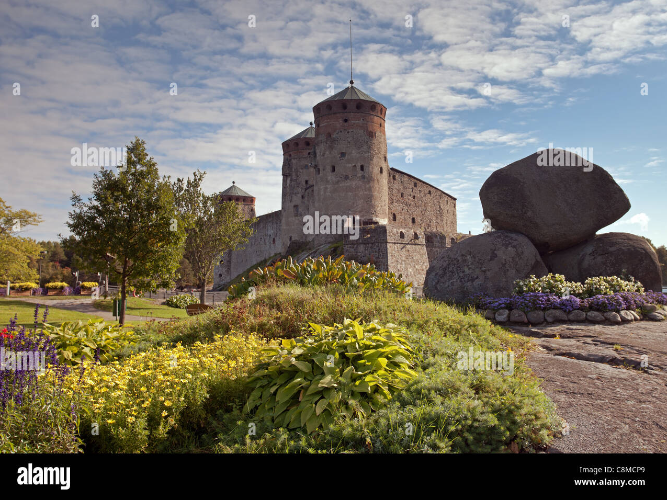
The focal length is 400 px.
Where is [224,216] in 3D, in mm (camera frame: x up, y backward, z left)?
(2312, -27534, 7476)

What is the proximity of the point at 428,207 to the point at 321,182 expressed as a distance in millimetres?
16441

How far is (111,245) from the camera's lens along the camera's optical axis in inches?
615

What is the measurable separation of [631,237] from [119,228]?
19.1 metres

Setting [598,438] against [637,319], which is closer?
[598,438]

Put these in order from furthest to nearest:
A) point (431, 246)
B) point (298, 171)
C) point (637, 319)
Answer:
point (298, 171) → point (431, 246) → point (637, 319)

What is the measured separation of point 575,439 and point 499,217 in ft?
40.3

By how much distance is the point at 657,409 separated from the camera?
176 inches

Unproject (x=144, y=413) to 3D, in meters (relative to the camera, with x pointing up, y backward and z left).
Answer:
(-1.59, -3.91, 1.84)

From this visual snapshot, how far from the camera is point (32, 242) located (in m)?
26.2

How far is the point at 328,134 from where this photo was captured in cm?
3678

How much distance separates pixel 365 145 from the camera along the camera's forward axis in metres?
36.5

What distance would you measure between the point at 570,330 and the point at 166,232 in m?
14.1

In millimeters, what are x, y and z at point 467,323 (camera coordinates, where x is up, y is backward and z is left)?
(-1341, -7382, -2445)

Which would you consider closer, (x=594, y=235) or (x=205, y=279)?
(x=594, y=235)

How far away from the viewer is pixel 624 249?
14272mm

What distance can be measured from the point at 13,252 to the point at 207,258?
1119 cm

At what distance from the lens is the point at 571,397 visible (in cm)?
477

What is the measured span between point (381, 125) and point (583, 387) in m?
35.2

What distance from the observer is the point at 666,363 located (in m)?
6.43
